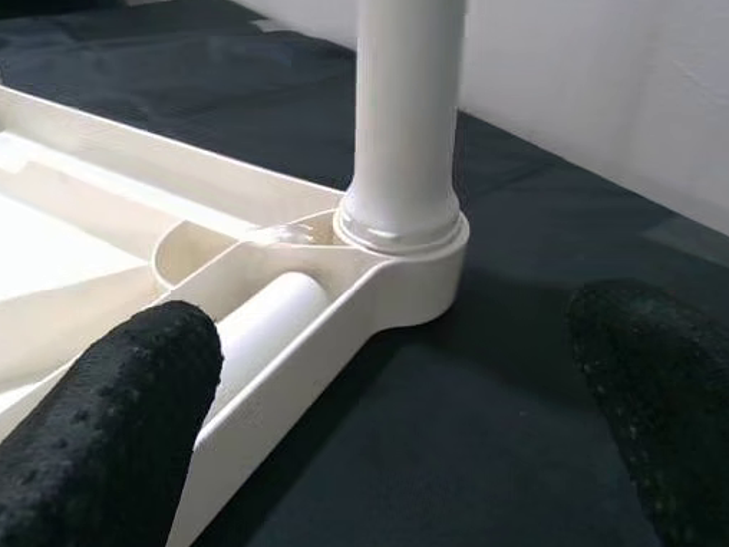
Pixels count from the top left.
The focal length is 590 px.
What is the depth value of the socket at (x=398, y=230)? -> The socket at (x=398, y=230) sits about 24.1 centimetres away.
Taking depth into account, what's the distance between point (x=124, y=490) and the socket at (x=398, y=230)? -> Looks like 18.6 centimetres.
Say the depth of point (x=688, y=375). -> Approximately 7.3 centimetres.
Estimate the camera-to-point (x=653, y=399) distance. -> Somewhere near 8.0 centimetres.
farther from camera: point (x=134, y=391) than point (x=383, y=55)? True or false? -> False.
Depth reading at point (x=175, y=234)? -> Depth: 25.2 centimetres.
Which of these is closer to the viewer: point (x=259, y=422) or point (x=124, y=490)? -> Point (x=124, y=490).
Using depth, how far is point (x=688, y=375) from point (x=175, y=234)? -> 21.9 centimetres
